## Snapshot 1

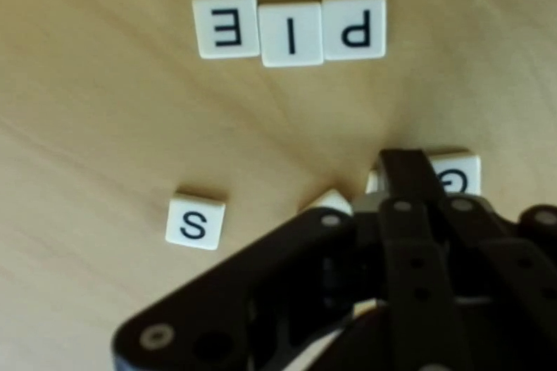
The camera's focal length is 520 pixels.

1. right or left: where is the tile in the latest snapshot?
left
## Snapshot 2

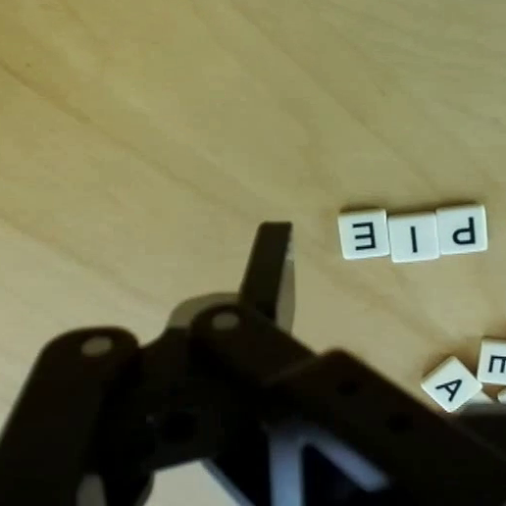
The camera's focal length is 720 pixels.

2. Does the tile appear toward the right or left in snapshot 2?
right
